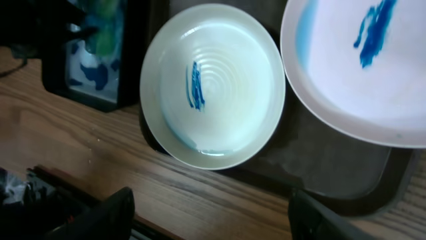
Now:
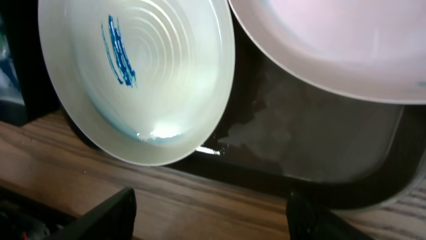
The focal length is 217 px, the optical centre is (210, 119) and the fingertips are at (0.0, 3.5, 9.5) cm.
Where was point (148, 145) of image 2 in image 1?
[202, 154]
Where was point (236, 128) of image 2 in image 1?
[274, 151]
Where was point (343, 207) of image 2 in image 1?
[344, 214]
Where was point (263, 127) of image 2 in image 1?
[294, 153]
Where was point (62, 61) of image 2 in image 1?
[151, 86]
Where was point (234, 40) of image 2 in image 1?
[285, 92]
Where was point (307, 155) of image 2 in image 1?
[323, 176]
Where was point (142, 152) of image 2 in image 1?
[196, 158]
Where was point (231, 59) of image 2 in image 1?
[279, 103]
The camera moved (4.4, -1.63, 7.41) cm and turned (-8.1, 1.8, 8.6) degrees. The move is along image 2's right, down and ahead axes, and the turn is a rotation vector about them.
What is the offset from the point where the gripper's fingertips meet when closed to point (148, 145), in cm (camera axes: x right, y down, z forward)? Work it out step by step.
Same point in image 1: (202, 154)
Lens distortion: small
With the camera's turn undone = (202, 154) rotated by (8.1, -1.8, -8.6) degrees = (198, 124)
Parallax in x = 198 - 148 = 50 px
Pixels from centre = 198 - 210 = -12 px
Depth = (focal length * move right - pixels from centre * move ahead) / parallax = (217 * 4.4 - (-12) * 7.41) / 50 = (954.8 - (-88.92)) / 50 = 1043.72 / 50 = 20.9 cm
Right of the camera ~ -6.1 cm
Down from the camera ~ 2.5 cm
From the fingertips = (right, down, depth) - fingertips = (-6.1, 2.5, 20.9) - (0.0, 3.5, 9.5) = (-6.1, -1.0, 11.4) cm
Between the fingers? no
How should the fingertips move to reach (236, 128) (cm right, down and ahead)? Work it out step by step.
Same point in image 1: (274, 151)
Lens distortion: small
With the camera's turn undone = (274, 151) rotated by (8.1, -1.8, -8.6) degrees = (268, 111)
Parallax in x = 268 - 236 = 32 px
Pixels from centre = 268 - 210 = 58 px
Depth = (focal length * move right - pixels from centre * move ahead) / parallax = (217 * 4.4 - 58 * 7.41) / 32 = (954.8 - 429.78) / 32 = 525.02 / 32 = 16.4 cm
Right of the camera = (x - centre x) * depth / focal length = (236 - 210) * 16.4 / 217 = 2.0 cm
Down from the camera = (y - centre y) * depth / focal length = (128 - 119) * 16.4 / 217 = 0.7 cm
From the fingertips = (right, down, depth) - fingertips = (2.0, 0.7, 16.4) - (0.0, 3.5, 9.5) = (2.0, -2.8, 6.9) cm
Between the fingers? no
